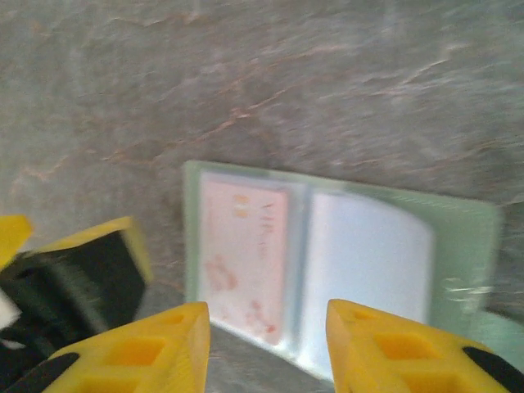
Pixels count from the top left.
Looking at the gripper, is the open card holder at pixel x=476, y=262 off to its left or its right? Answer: right
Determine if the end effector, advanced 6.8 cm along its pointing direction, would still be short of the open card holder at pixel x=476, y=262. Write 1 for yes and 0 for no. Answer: 0
